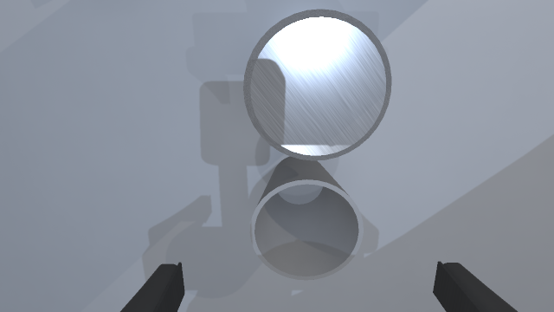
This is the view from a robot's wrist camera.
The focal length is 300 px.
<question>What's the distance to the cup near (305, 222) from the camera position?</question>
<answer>252 mm</answer>
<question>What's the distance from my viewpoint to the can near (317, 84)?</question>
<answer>144 mm</answer>
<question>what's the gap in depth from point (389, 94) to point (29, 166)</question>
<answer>130 mm</answer>
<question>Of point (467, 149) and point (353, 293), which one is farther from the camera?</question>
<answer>point (353, 293)</answer>
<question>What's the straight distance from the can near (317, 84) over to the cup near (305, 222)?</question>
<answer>142 mm</answer>
